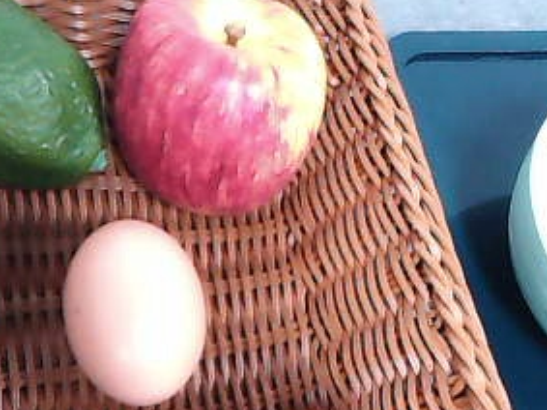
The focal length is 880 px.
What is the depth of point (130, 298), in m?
0.26
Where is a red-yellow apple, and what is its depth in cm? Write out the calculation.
Location: (221, 68)
Edge pixels: (118, 66), (316, 132)
Span in pixels = √((316 - 118)² + (132 - 66)²) = 209 px
True span ≈ 6.7 cm
Depth = focal length × true span / span in pixels = 880 × 6.7 / 209 = 28.2 cm
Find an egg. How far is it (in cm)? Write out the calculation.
Location: (136, 306)
Edge pixels: (135, 221), (135, 405)
Span in pixels = 405 - 221 = 184 px
True span ≈ 5.7 cm
Depth = focal length × true span / span in pixels = 880 × 5.7 / 184 = 27.3 cm
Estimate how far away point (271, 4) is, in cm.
29.8
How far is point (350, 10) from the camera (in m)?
0.33
